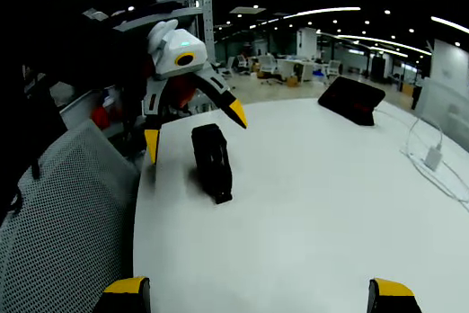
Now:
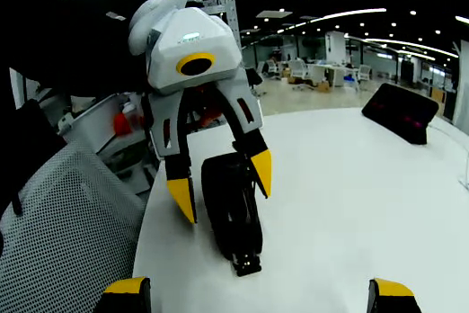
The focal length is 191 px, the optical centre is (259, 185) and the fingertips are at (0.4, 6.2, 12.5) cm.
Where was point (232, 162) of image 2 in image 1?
[211, 127]
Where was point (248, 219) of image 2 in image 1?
[223, 163]
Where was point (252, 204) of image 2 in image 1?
[225, 154]
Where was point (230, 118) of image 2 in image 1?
[207, 89]
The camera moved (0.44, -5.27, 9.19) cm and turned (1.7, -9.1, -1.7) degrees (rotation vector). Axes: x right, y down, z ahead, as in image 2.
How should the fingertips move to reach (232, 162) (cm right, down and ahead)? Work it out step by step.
In image 1: (211, 127)
Lens distortion: too large to triangulate
Depth ~ 17.0 cm
Right of the camera = (x - centre x) * depth / focal length = (232 - 259) * 17.0 / 191 = -2.4 cm
Down from the camera = (y - centre y) * depth / focal length = (162 - 185) * 17.0 / 191 = -2.0 cm
Offset = (right, down, depth) - fingertips = (-2.4, -2.0, 17.0) - (0.4, 6.2, 12.5) = (-2.8, -8.2, 4.5) cm
Between the fingers? no
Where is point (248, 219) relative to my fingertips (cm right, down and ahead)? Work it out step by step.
In image 1: (223, 163)
Lens distortion: small
With the camera's turn undone = (223, 163) rotated by (-1.7, 9.1, 1.7) degrees = (254, 168)
Shift in y = 168 - 219 = -51 px
Pixels from centre = 168 - 185 = -17 px
Depth = (focal length * move down - pixels from centre * move ahead) / shift = (191 * (-5.27) - (-17) * 9.19) / (-51) = (-1006.57 - (-156.23)) / (-51) = -850.34 / (-51) = 16.7 cm
Right of the camera = (x - centre x) * depth / focal length = (248 - 259) * 16.7 / 191 = -1.0 cm
Down from the camera = (y - centre y) * depth / focal length = (219 - 185) * 16.7 / 191 = 3.0 cm
Offset = (right, down, depth) - fingertips = (-1.0, 3.0, 16.7) - (0.4, 6.2, 12.5) = (-1.4, -3.2, 4.2) cm
Between the fingers? no
